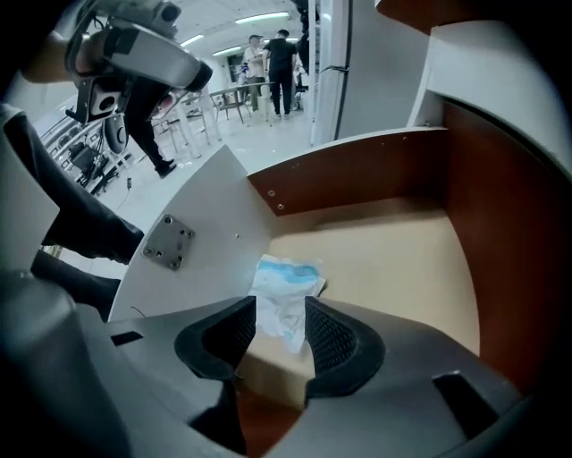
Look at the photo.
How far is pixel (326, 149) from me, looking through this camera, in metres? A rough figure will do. Roughly 0.14 m.
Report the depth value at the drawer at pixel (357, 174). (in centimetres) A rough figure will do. It's about 16 cm away.
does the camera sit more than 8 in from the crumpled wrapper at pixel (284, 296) no
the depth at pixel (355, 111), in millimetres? Its depth is about 346 mm.
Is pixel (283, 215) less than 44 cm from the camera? yes
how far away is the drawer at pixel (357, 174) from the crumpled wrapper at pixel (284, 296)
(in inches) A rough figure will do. I get 7 in.
